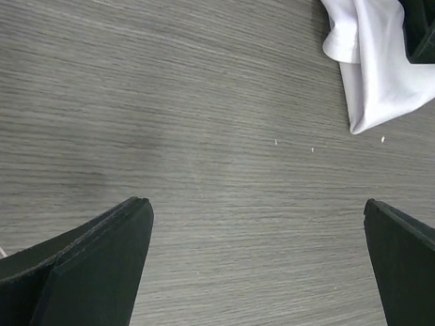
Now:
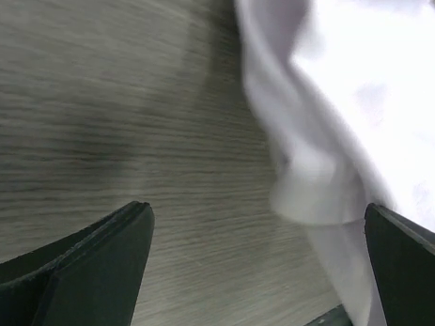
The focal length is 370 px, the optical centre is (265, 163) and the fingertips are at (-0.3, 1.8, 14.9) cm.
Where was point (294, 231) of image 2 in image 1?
[333, 229]
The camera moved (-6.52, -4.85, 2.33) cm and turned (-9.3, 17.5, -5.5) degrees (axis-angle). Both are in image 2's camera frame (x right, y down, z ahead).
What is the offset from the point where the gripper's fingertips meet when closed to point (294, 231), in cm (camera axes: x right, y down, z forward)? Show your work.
In image 1: (333, 229)
Lens distortion: small
Without the rotation = (333, 229) rotated by (9.3, -17.5, 5.5) degrees = (215, 168)
Disparity in x = 215 − 294 = -79 px
Pixels from centre = 215 − 265 = -50 px
Depth = (focal length × move right − pixels from centre × move ahead) / disparity = (370 × (-6.52) − (-50) × 2.33) / (-79) = (-2412.4 − (-116.5)) / (-79) = -2295.9 / (-79) = 29.1 cm
Right of the camera = (x − centre x) × depth / focal length = (294 − 265) × 29.1 / 370 = 2.3 cm
Down from the camera = (y − centre y) × depth / focal length = (231 − 163) × 29.1 / 370 = 5.3 cm
From the fingertips = (right, down, depth) − fingertips = (2.3, 5.3, 29.1) − (-0.3, 1.8, 14.9) = (2.6, 3.5, 14.2) cm
Between the fingers? no
